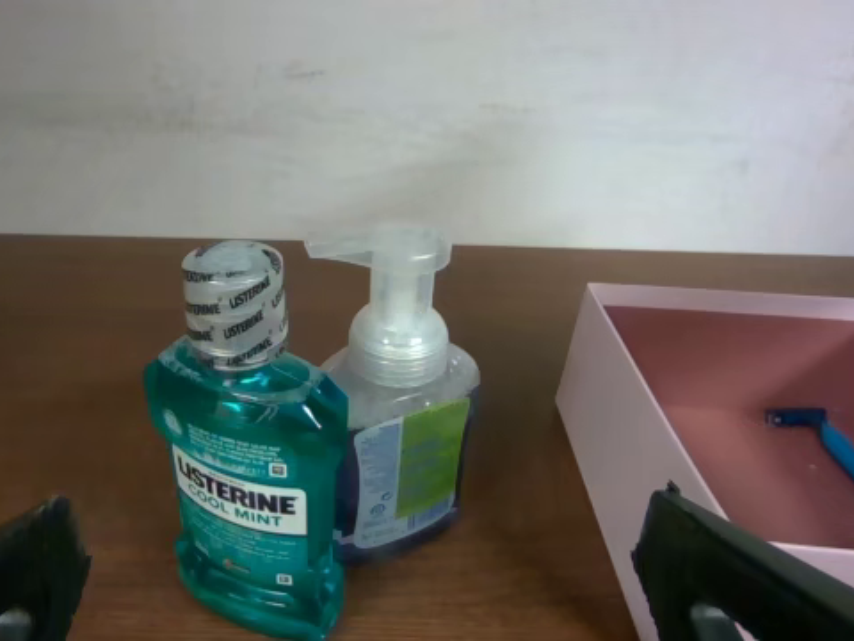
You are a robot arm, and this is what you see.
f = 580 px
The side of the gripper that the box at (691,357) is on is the right.
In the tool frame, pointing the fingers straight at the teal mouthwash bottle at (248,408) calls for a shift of 0.037m left and 0.035m down.
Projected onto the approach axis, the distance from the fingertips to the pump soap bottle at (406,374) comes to 0.127m.
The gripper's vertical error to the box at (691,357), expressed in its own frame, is 0.111m down.
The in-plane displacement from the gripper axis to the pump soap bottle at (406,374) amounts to 0.017m right and 0.048m down.
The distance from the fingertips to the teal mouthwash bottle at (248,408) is 0.098m.
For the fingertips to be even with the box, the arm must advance 0.251m.
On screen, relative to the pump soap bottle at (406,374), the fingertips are lower.
